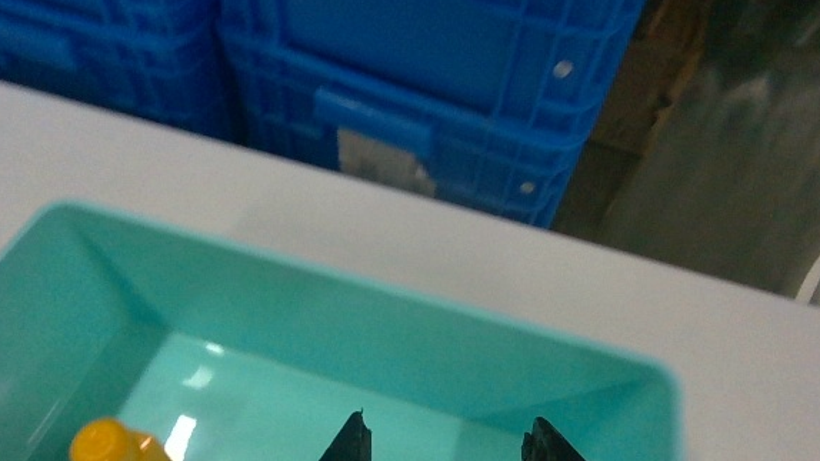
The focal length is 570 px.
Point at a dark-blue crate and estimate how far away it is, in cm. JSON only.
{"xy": [513, 33], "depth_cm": 37.3}
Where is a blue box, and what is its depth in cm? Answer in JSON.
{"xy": [166, 79], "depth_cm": 48.8}
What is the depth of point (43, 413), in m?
0.312
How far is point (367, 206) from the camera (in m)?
0.441
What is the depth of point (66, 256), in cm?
29.7
